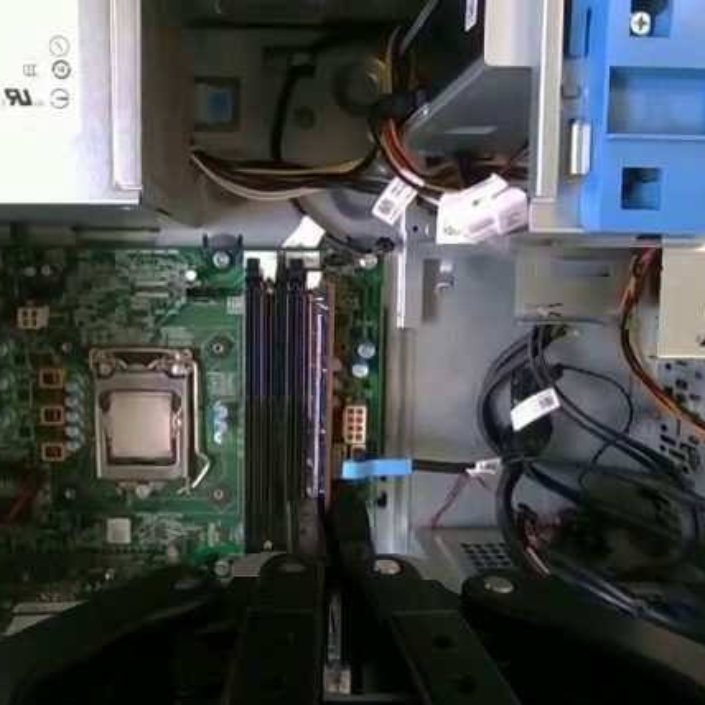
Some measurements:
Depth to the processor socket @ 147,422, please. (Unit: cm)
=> about 32.2 centimeters
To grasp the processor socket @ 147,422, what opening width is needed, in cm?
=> about 4.9 centimeters
